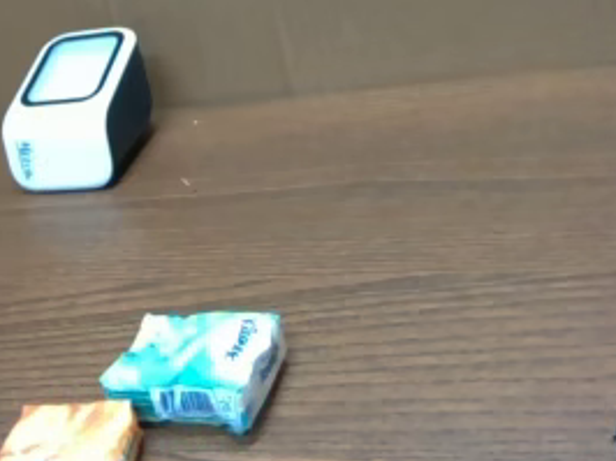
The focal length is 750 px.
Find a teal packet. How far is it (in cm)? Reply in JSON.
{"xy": [195, 369], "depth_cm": 32.5}
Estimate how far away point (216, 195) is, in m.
0.522
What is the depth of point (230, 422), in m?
0.316
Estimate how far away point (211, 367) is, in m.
0.323
